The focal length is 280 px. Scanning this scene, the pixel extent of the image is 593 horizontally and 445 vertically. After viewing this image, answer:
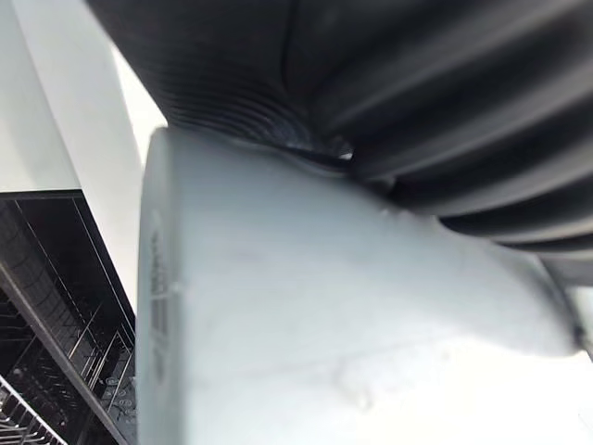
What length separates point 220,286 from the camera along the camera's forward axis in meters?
0.04

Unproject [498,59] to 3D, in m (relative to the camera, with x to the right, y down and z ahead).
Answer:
(0.028, -0.024, 0.040)

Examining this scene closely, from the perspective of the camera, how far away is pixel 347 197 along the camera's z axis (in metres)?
0.06

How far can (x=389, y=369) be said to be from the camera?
48 mm

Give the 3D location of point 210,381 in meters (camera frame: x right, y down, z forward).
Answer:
(-0.013, 0.022, 0.041)

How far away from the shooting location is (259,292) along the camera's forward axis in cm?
4.6

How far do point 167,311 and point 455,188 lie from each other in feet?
0.18

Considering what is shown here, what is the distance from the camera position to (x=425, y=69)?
0.04 m

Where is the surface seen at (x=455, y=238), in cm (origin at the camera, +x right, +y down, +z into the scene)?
(3.4, 0.2, 6.4)

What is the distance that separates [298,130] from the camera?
0.06m

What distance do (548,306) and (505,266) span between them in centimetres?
1.4

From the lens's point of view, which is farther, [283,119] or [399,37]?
[283,119]

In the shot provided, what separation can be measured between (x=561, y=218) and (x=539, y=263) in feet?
0.09

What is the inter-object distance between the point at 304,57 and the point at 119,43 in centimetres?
3.9

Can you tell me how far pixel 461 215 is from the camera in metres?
0.06

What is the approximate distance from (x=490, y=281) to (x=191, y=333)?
0.07 m

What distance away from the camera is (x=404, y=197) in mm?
59

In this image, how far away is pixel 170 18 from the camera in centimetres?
4.9
